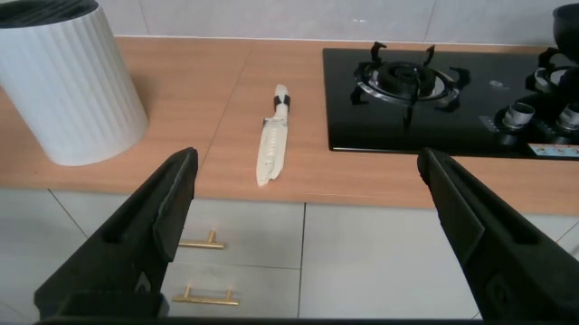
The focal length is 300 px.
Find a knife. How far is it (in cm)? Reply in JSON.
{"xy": [273, 140], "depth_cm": 45.8}
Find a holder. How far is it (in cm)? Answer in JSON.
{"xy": [68, 86], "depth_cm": 36.2}
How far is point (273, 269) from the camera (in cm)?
57.5
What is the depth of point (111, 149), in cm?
44.0
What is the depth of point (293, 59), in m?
0.733
